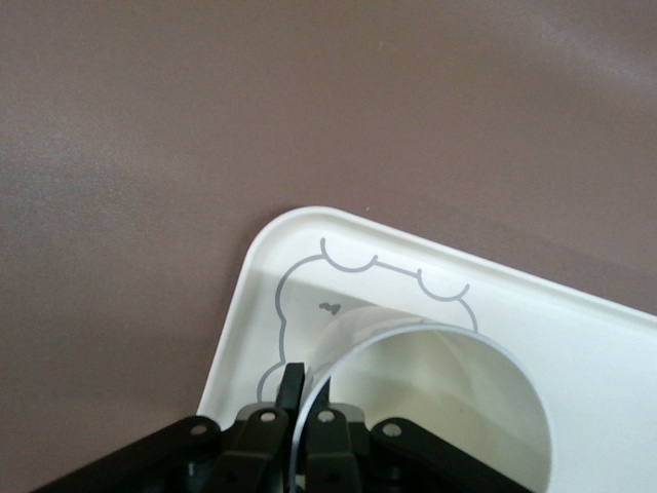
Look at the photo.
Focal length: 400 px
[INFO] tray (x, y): (238, 309)
